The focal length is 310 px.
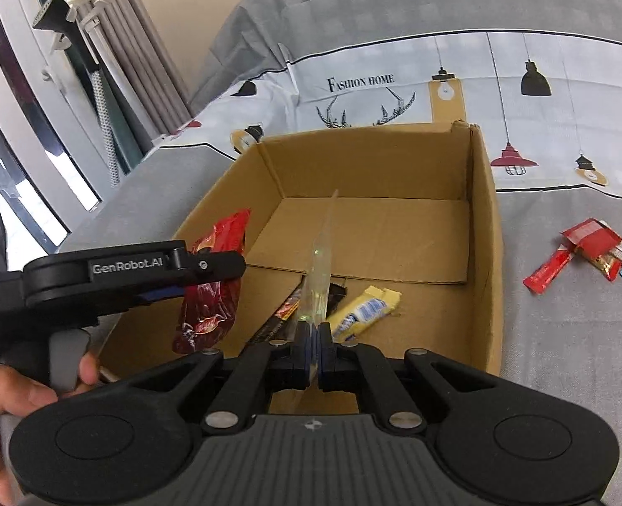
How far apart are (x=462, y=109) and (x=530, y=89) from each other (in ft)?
0.433

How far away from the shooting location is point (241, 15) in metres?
0.504

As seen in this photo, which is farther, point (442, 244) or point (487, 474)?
point (442, 244)

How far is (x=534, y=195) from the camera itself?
0.330 metres

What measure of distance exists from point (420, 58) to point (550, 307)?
0.439 metres

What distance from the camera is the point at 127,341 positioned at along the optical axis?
0.231 metres

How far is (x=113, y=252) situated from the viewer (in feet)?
0.398

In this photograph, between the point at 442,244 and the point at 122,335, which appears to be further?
the point at 442,244

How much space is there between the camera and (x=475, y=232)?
0.289m

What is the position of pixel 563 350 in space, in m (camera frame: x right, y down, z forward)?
(0.229, 0.087, 0.202)

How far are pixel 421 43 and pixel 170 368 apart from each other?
571 mm

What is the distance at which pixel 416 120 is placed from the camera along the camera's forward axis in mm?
470

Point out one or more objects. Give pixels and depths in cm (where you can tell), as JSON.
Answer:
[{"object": "clear plastic bag", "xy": [322, 264]}, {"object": "dark bar", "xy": [284, 314], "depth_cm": 30.5}, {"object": "window", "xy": [44, 123]}, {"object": "pouch", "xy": [209, 294], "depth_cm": 21.1}, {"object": "white printed cover", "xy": [527, 114], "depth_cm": 37.6}, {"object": "yellow bar", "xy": [364, 312], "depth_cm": 26.0}]

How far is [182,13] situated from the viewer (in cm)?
66.1

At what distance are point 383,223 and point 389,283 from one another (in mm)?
86

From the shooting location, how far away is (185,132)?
444mm

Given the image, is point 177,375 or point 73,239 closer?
point 177,375

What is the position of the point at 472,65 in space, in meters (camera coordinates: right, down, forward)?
(0.268, -0.315, 0.398)
